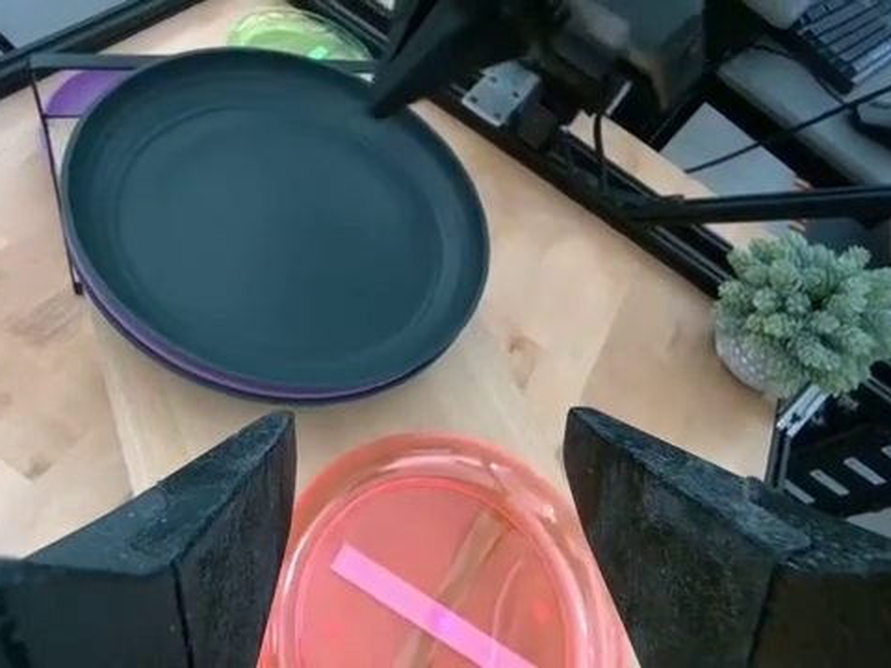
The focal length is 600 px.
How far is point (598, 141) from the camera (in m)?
0.719
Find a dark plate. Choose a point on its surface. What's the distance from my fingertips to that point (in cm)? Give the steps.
Where the fingertips would meet: at (435, 444), depth: about 11.0 cm
Dark plate: at (273, 216), depth: about 29.4 cm
Ahead = object depth - fingertip depth = 29.4 - 11.0 = 18.4 cm
Right of the fingertips: about -6.2 cm
Down from the fingertips: about -7.9 cm
Straight-line distance = sqrt(ahead^2 + right^2 + down^2) = sqrt(18.4^2 + (-6.2)^2 + (-7.9)^2) = 21.0 cm
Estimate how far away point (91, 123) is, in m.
0.265
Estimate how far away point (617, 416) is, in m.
0.532
